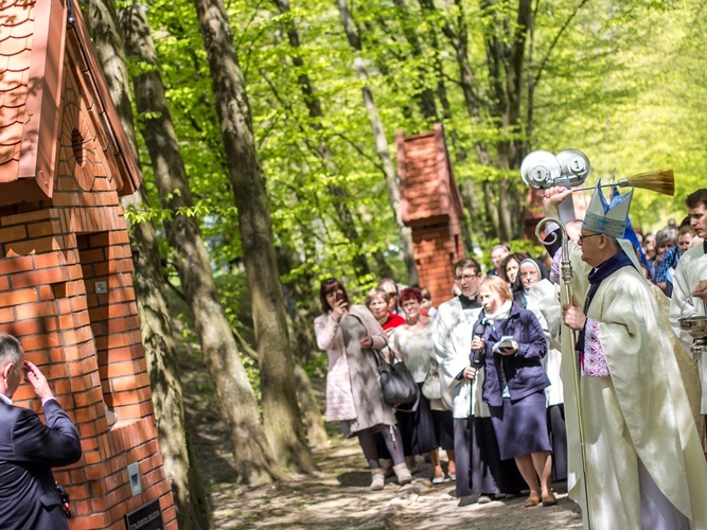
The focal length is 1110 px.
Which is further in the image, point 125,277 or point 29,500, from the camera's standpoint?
point 125,277

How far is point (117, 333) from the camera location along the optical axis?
745cm

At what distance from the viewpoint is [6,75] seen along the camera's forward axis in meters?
6.55

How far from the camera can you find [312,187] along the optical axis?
19.1 m

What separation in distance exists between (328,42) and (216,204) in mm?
6775

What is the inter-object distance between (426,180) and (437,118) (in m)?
6.75

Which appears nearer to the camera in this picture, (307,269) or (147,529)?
(147,529)

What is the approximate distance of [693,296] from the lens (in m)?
7.17

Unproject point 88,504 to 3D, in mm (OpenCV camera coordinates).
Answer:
(-1548, 1396, 6497)

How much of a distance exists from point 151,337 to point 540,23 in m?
19.3

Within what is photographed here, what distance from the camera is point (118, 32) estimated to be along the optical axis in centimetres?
1089

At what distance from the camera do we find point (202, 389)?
22.9 meters

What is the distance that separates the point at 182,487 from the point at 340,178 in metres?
9.58

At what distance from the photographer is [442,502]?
1131 cm

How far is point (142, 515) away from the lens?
23.0 ft

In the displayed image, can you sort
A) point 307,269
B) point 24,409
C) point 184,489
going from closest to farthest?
1. point 24,409
2. point 184,489
3. point 307,269

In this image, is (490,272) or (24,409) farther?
(490,272)

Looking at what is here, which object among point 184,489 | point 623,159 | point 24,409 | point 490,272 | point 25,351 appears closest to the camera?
point 24,409

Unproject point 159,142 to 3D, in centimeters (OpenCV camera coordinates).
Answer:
(-242, -153, 1390)

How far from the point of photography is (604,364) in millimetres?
7230

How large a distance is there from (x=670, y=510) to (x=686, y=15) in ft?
99.4

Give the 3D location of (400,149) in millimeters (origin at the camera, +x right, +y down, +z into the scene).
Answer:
(764, -1885, 18199)

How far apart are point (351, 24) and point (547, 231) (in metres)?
10.8
